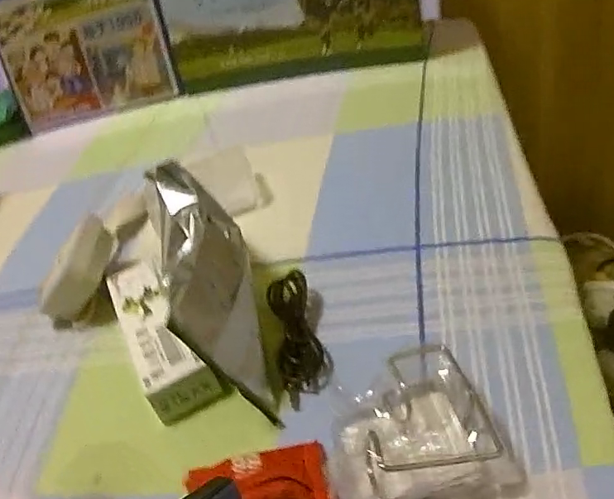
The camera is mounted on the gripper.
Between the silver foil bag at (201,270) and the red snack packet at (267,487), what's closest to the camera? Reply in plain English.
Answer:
The red snack packet is closest.
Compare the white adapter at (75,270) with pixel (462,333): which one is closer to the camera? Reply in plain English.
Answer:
Pixel (462,333).
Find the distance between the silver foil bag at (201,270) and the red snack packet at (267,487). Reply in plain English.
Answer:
My estimate is 11.1 cm.
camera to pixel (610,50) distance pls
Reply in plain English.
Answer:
I'd estimate 73.0 cm.
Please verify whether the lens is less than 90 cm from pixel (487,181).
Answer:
yes
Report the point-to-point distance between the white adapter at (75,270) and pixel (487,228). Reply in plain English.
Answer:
That's roughly 27.5 cm.
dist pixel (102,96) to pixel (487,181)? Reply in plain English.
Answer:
About 48.0 cm.
